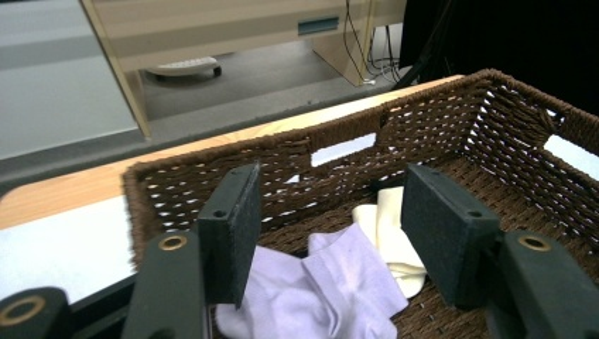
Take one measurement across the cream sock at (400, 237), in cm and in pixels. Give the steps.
True size ≈ 8.2 cm
Endpoints: (377, 202), (426, 275)
Apparent size = √((426 − 377)² + (275 − 202)²) = 88 px
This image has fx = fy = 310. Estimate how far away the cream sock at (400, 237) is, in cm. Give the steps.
Distance from the camera = focal length × true size / apparent size = 310 × 8.2 / 88 = 28.9 cm
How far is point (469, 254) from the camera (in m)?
0.071
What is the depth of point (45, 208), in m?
0.365
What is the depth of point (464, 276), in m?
0.073
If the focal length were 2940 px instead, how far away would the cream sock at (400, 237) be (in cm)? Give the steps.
Distance from the camera = focal length × true size / apparent size = 2940 × 8.2 / 88 = 274.0 cm
